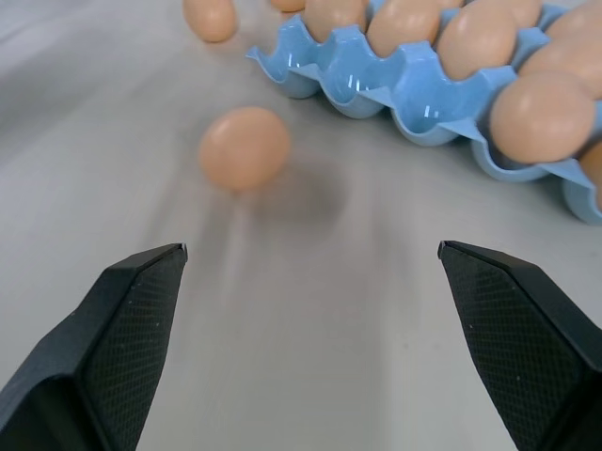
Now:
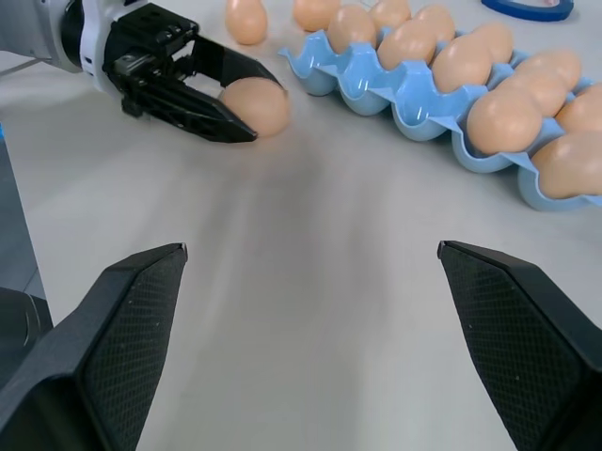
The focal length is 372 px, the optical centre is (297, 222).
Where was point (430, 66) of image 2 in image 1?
[435, 46]
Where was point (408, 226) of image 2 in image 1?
[425, 273]
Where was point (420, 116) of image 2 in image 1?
[428, 114]
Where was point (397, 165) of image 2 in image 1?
[405, 184]
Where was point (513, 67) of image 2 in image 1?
[543, 29]
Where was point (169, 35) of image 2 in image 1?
moved
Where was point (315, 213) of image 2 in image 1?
[306, 268]
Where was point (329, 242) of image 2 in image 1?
[325, 309]
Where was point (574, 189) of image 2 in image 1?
out of view
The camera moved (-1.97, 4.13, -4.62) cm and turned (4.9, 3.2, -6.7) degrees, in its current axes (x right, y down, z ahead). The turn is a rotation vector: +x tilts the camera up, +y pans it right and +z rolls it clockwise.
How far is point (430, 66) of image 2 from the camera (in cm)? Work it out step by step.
Same point in image 1: (435, 46)
Lens distortion: small
Without the rotation = (435, 46) rotated by (-4.9, -3.2, 6.7) degrees = (424, 101)
Parallax in y = 101 - 66 = 35 px
Pixels from centre = 101 - 222 = -121 px
Depth = (focal length × move down - pixels from centre × move ahead) / parallax = (372 × 4.13 - (-121) × (-4.62)) / 35 = (1536.36 - 559.02) / 35 = 977.34 / 35 = 27.9 cm
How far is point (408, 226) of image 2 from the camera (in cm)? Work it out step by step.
Same point in image 1: (425, 273)
Lens distortion: small
Without the rotation = (425, 273) rotated by (-4.9, -3.2, 6.7) degrees = (396, 318)
Parallax in y = 318 - 226 = 92 px
Pixels from centre = 318 - 222 = 96 px
Depth = (focal length × move down - pixels from centre × move ahead) / parallax = (372 × 4.13 - 96 × (-4.62)) / 92 = (1536.36 - (-443.52)) / 92 = 1979.88 / 92 = 21.5 cm
